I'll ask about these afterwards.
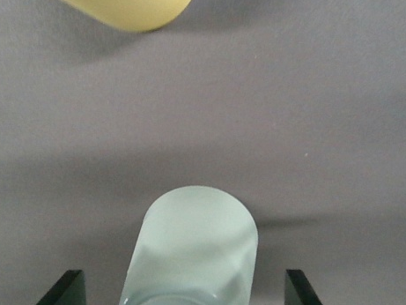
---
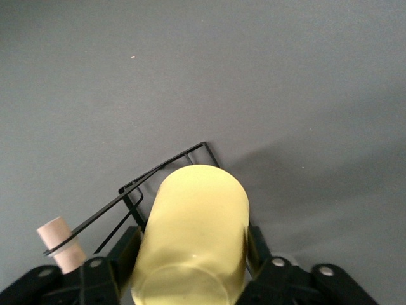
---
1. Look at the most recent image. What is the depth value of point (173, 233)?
Roughly 13 centimetres from the viewpoint.
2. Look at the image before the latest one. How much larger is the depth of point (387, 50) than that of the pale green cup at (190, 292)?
Point (387, 50) is 5 centimetres farther back.
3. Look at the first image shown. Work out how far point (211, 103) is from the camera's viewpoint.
Approximately 20 centimetres.
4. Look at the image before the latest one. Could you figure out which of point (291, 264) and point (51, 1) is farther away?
Point (291, 264), by depth.
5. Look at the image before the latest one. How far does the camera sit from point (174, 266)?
14 centimetres or so.
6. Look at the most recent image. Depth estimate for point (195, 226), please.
It's roughly 13 centimetres from the lens.
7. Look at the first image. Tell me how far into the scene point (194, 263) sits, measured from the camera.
That's 14 centimetres.
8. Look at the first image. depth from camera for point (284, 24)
Depth: 18 centimetres.
